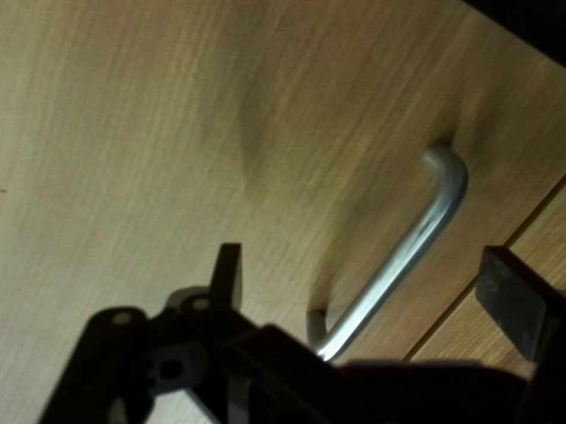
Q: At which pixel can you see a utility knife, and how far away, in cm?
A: Not found
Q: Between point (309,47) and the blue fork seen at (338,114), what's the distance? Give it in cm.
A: Blue fork not found
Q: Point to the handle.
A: (398,265)
